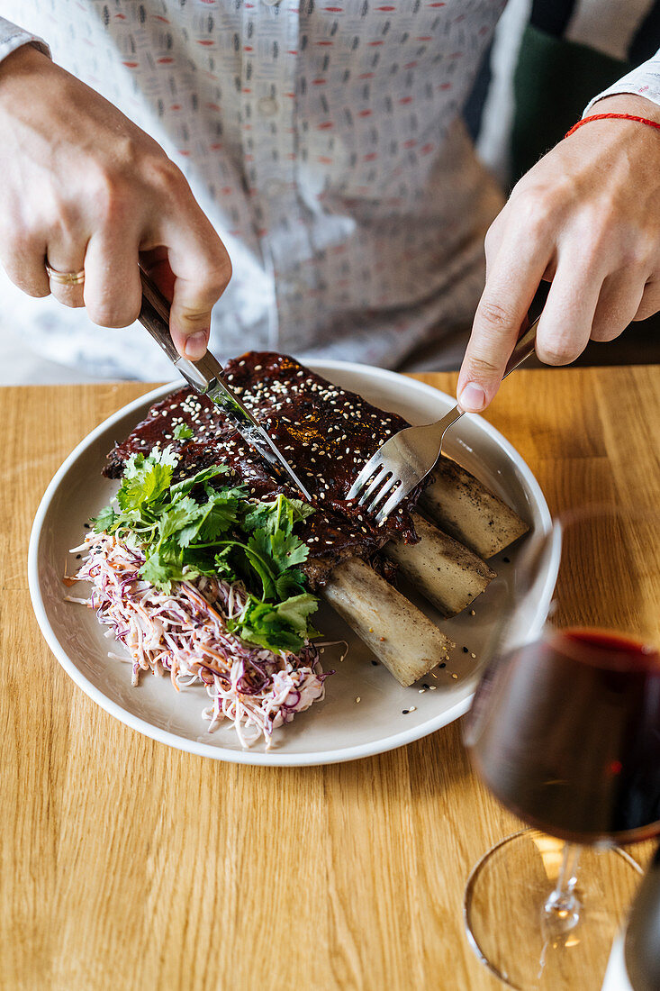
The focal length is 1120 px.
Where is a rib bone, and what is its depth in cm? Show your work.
Location: (385, 621)
Endpoints: (334, 568), (433, 667)
Apparent size = sqrt((433 - 334)^2 + (667 - 568)^2) = 140 px
Actual size: about 7.0 cm
Depth = focal length * actual size / apparent size = 1120 * 7.0 / 140 = 56.0 cm
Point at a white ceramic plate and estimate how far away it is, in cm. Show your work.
Location: (350, 679)
Endpoints: (40, 627), (540, 600)
Apparent size = sqrt((540 - 40)^2 + (627 - 600)^2) = 501 px
Actual size: about 25.6 cm
Depth = focal length * actual size / apparent size = 1120 * 25.6 / 501 = 57.2 cm
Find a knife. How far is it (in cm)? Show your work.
Location: (211, 382)
Endpoints: (140, 270), (311, 501)
Apparent size = sqrt((311 - 140)^2 + (501 - 270)^2) = 287 px
Actual size: about 15.1 cm
Depth = focal length * actual size / apparent size = 1120 * 15.1 / 287 = 58.9 cm
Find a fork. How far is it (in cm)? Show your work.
Location: (417, 449)
Endpoints: (360, 504), (538, 320)
Apparent size = sqrt((538 - 360)^2 + (504 - 320)^2) = 256 px
Actual size: about 13.7 cm
Depth = focal length * actual size / apparent size = 1120 * 13.7 / 256 = 59.9 cm
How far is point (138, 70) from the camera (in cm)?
68.8
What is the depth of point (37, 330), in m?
0.806
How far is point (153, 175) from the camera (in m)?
0.515
